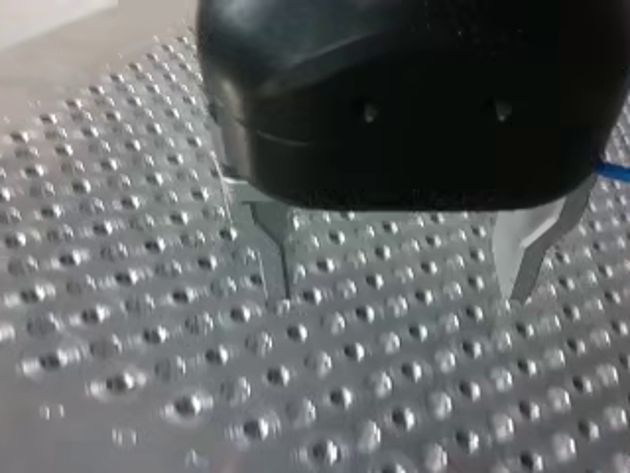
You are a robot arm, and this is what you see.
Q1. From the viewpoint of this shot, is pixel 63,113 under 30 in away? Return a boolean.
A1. true

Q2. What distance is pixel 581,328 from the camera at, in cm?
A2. Approximately 23.0 cm.

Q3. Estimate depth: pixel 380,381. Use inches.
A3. Pixel 380,381 sits about 7.5 in away.

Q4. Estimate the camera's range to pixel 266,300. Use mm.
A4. 210 mm or so.

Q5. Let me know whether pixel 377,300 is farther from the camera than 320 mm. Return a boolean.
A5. false

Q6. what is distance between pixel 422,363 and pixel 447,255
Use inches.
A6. About 2.7 in apart.

